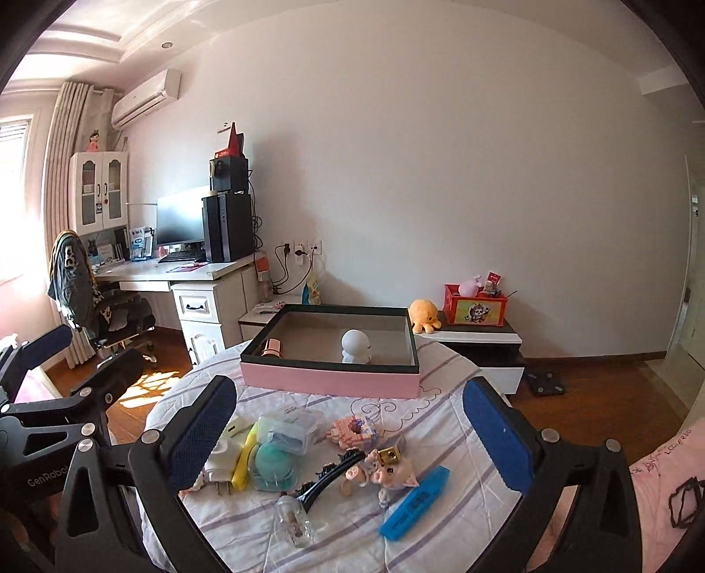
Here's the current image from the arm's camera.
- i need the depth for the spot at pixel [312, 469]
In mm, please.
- The camera is 268 mm from the spot at pixel [312, 469].
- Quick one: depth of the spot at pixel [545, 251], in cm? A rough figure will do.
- Roughly 133 cm from the viewpoint.
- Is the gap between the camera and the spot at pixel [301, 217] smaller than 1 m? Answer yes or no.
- No
